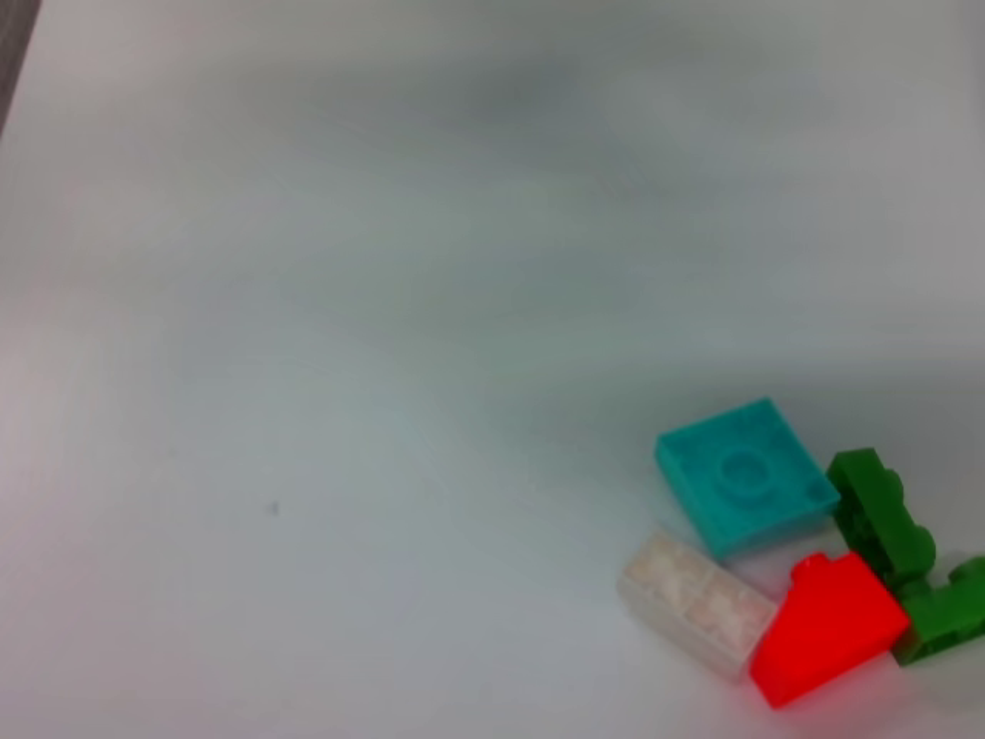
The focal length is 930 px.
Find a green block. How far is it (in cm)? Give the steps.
Location: (878, 527)
Opposite edges: (842, 453), (912, 581)
Apparent span = √((912 - 842)² + (581 - 453)²) = 146 px
Physical span ≈ 3.2 cm
Depth = focal length · physical span / apparent span = 930 · 3.2 / 146 = 20.4 cm
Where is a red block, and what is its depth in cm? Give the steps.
Location: (839, 619)
Opposite edges: (757, 651), (882, 585)
Apparent span = √((882 - 757)² + (651 - 585)²) = 141 px
Physical span ≈ 3.1 cm
Depth = focal length · physical span / apparent span = 930 · 3.1 / 141 = 20.4 cm
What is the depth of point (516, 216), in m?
0.292
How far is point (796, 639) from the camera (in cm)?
19.4
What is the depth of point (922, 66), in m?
0.338
